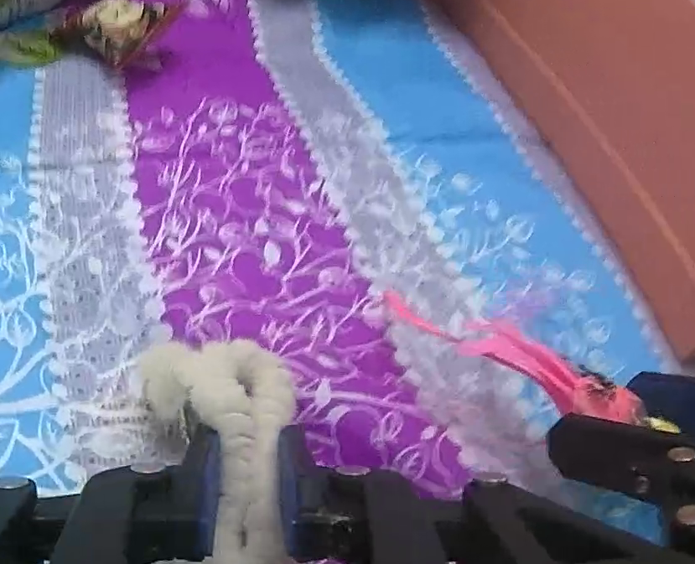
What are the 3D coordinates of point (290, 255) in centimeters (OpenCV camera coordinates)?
(-2.2, -1.0, 23.9)

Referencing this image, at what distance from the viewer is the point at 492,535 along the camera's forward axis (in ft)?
0.266

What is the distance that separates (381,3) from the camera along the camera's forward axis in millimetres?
384

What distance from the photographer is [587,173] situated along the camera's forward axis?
0.309 metres

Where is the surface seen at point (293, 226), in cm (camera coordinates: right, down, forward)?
(-2.1, -2.2, 24.8)

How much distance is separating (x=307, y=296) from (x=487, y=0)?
0.839 feet

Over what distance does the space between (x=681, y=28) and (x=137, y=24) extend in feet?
0.828

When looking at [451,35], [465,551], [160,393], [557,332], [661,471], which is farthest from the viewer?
[451,35]

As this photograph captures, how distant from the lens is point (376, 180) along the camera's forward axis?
0.276 m

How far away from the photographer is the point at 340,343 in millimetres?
217

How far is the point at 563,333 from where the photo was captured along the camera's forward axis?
9.55 inches

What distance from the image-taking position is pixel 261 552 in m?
0.132

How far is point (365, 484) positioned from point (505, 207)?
21.1cm

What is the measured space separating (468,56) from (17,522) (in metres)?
0.369

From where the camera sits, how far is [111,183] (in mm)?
242

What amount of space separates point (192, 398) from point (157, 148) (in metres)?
0.138

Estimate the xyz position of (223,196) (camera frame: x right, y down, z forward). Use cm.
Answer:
(-5.0, -3.5, 24.9)

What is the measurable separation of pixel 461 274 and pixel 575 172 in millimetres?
116

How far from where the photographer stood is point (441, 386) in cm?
21.4

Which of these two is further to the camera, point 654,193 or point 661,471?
point 654,193

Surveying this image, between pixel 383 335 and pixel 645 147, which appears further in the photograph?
pixel 645 147

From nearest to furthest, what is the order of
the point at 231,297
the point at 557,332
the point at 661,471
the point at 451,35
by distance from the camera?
the point at 661,471, the point at 231,297, the point at 557,332, the point at 451,35

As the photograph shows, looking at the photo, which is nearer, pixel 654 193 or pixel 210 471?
pixel 210 471
